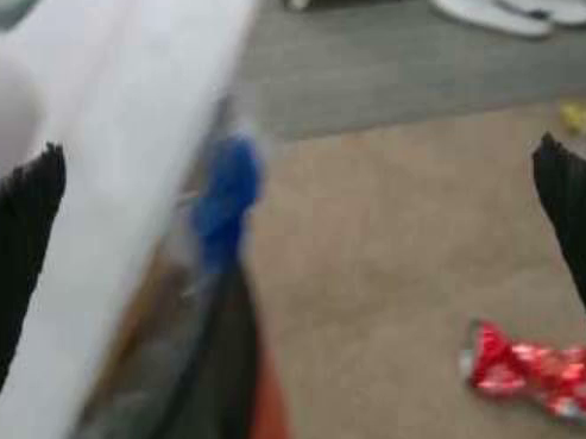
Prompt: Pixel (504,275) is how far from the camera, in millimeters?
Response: The depth is 777 millimeters.

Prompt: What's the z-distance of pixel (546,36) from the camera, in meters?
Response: Approximately 1.277 meters.

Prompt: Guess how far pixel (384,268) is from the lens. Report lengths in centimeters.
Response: Pixel (384,268) sits about 77.6 centimeters away.

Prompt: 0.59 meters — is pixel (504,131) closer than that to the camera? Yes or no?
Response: no

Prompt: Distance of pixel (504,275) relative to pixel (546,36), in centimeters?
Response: Close to 67.1 centimeters.

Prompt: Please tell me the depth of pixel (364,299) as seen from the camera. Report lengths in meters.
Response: It's 0.740 meters away.

